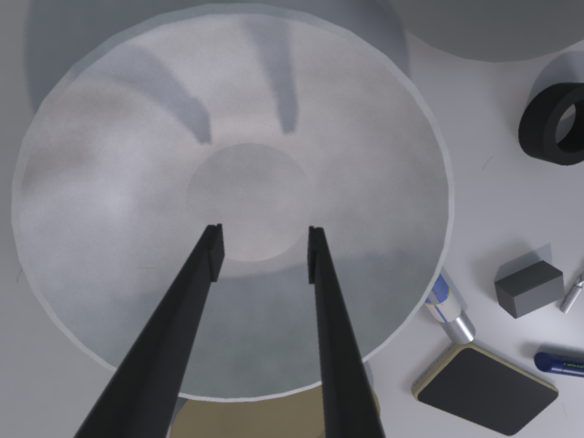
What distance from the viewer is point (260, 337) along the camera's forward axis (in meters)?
0.207

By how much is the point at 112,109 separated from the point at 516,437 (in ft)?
1.563

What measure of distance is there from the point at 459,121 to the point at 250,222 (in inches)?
5.64

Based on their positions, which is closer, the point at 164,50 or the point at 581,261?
the point at 164,50

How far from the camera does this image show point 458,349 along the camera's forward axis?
27.3cm

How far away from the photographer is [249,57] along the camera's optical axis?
144 mm

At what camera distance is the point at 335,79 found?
0.150 meters

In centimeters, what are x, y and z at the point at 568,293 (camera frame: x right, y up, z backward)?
(23.3, -6.3, -27.6)

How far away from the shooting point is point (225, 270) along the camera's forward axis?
0.212m

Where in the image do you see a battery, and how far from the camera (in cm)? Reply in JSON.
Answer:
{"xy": [449, 313], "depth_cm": 23.5}

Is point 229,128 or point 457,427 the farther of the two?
point 457,427

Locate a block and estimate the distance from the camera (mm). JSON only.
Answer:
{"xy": [530, 289], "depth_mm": 240}

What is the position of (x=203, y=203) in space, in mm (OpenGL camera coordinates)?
(-52, 9, -193)

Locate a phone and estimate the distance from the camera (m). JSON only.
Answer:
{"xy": [484, 389], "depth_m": 0.298}

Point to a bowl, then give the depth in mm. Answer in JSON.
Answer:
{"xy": [244, 161], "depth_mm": 187}

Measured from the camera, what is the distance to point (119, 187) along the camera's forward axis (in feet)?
0.551

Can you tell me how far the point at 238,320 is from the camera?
21.0cm

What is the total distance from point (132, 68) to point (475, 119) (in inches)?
7.53

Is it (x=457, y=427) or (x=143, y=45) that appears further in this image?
(x=457, y=427)

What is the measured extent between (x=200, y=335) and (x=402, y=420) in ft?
0.755

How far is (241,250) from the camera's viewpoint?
20.9 centimetres
